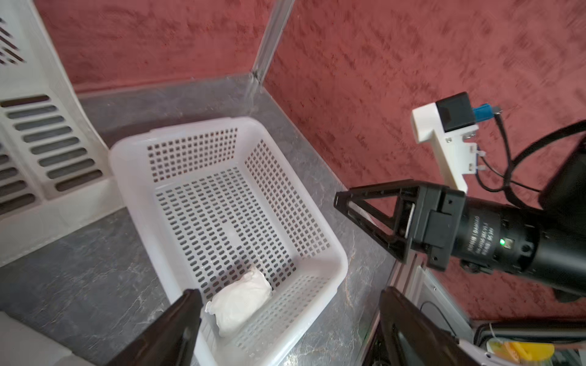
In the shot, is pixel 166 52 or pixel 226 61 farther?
pixel 226 61

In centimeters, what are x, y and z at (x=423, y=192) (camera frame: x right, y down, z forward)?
(11.3, 0.9, 17.5)

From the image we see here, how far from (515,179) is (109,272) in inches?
29.87

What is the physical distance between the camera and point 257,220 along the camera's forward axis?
448 millimetres

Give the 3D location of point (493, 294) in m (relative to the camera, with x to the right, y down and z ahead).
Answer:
(0.535, 0.279, 0.540)

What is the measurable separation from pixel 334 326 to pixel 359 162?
418 millimetres

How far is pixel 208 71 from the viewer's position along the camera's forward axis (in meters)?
0.596

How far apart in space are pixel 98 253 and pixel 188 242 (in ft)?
0.391

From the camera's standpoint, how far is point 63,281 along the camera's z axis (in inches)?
10.74

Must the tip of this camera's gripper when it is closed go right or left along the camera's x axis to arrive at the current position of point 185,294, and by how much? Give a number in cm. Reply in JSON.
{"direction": "left", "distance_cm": 4.4}

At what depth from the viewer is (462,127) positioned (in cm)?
21.6

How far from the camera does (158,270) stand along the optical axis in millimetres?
241

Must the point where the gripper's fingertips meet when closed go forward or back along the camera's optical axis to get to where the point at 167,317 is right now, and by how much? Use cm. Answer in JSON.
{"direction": "back", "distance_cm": 2.1}

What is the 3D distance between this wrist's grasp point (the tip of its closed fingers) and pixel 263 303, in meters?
0.292

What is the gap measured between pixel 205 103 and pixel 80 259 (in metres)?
0.383

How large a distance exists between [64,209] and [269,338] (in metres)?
0.308

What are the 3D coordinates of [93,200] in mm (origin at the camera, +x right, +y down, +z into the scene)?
(-270, 24, 281)

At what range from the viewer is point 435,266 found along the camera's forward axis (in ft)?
0.568

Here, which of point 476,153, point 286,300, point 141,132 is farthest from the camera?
point 141,132

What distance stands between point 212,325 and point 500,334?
710 mm

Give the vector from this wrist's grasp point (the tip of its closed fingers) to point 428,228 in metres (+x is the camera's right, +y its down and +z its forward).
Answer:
(0.118, -0.013, 0.080)

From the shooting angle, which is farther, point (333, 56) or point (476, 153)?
point (333, 56)

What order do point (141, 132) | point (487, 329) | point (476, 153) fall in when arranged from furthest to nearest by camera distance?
point (487, 329)
point (141, 132)
point (476, 153)

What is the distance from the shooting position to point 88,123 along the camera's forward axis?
11.60 inches

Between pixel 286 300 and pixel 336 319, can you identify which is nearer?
pixel 286 300

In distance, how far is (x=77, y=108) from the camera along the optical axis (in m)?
0.300

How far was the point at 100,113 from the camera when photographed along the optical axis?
1.288 feet
